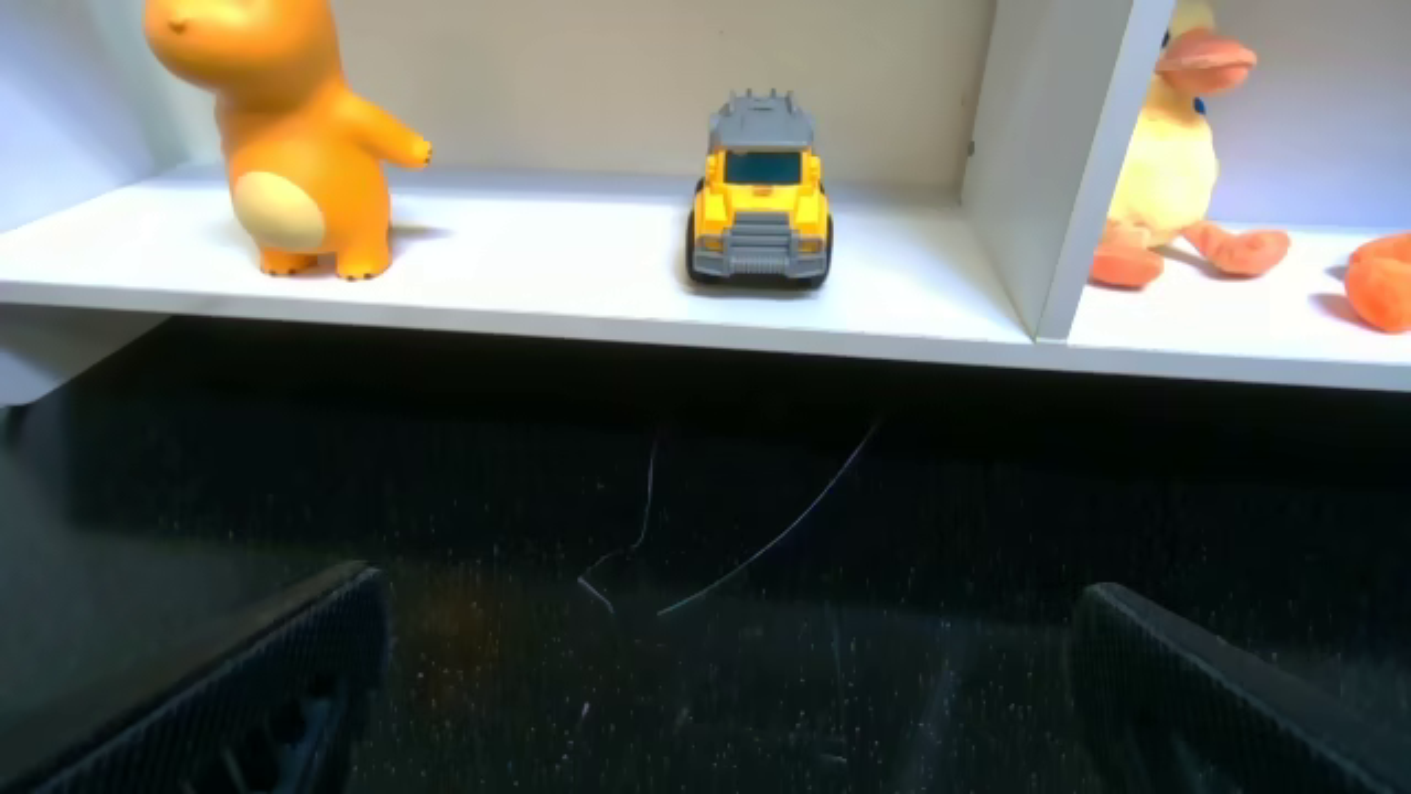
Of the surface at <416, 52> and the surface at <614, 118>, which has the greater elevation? The surface at <416, 52>
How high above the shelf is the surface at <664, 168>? 0.0 inches
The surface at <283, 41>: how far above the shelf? 4.1 inches
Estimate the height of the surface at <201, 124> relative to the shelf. 0.9 inches
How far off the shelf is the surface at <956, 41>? 3.2 inches
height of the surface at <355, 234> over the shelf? 0.9 inches
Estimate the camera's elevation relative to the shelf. 5.7 inches
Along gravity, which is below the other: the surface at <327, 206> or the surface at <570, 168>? The surface at <570, 168>
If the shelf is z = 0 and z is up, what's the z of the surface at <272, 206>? 1.6 inches
